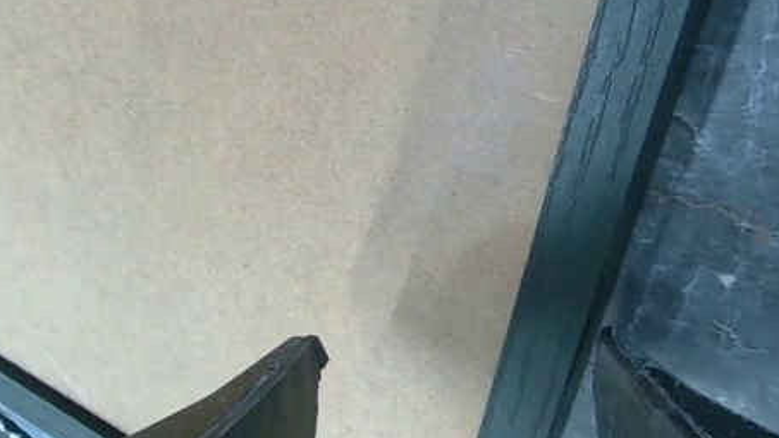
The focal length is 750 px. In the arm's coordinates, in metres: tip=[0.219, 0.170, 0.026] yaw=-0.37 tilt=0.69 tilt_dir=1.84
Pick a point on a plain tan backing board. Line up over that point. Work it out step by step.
Plain tan backing board: pixel (164, 85)
Spot straight below the gripper: (489, 320)
Error right in the picture ≈ -0.089 m
Error up in the picture ≈ 0.046 m
Picture right, in the arm's axes = (cos(yaw), sin(yaw)) = (cos(-0.37), sin(-0.37)) = (0.932, -0.362)
Picture up, in the arm's axes = (-sin(yaw), cos(yaw)) = (0.362, 0.932)
Move = error right × picture right + error up × picture up = -0.089 × (0.932, -0.362) + 0.046 × (0.362, 0.932) = (-0.066, 0.075) m
New position = tip + move = (0.219, 0.170) + (-0.066, 0.075) = (0.153, 0.245) m
Distance to move = √((-0.066)² + 0.075²) = 0.100 m
Already lined up (within 0.02 m)? 0.100 ≥ 0.02, so no
